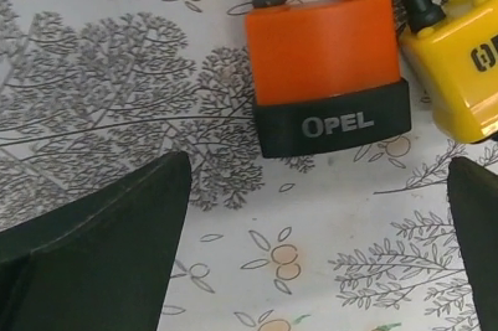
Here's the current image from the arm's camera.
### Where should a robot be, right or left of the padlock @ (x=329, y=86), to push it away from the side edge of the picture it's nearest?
right

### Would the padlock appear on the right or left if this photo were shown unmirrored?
right

